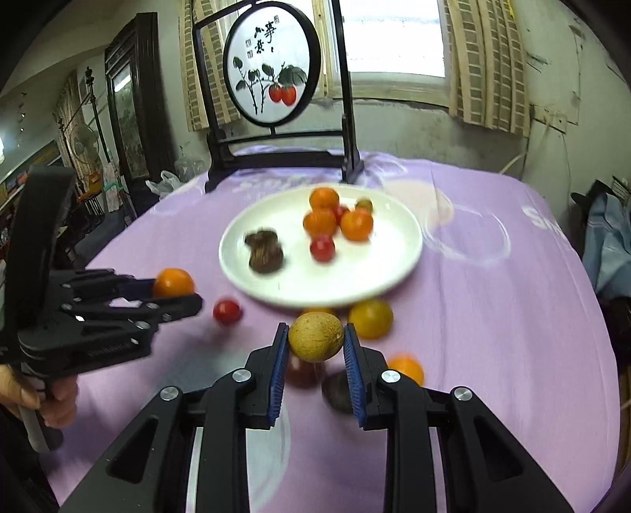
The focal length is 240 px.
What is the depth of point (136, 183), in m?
1.371
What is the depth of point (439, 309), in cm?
22.7
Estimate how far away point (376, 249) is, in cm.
29.9
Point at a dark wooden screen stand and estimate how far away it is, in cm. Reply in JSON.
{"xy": [272, 67], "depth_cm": 34.8}
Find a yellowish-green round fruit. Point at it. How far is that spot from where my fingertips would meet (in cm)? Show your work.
Where the fingertips would meet: at (318, 335), depth ~ 12.9 cm
Yellowish-green round fruit: at (316, 336), depth ~ 10.6 cm
Forward = object depth - fingertip depth = 10.6 - 12.9 = -2.3 cm
Right of the fingertips ~ -0.1 cm
Down from the fingertips ~ -0.6 cm
Distance = sqrt(forward**2 + right**2 + down**2) = sqrt((-2.3)**2 + (-0.1)**2 + (-0.6)**2) = 2.4 cm
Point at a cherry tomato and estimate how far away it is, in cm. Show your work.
Location: (228, 311)
Edge pixels: (217, 300), (236, 323)
Span in the image = sqrt((236 - 217)**2 + (323 - 300)**2) = 30 px
Physical span ~ 3.0 cm
Depth = focal length * physical span / span in the image = 240 * 3.0 / 30 = 24.0 cm
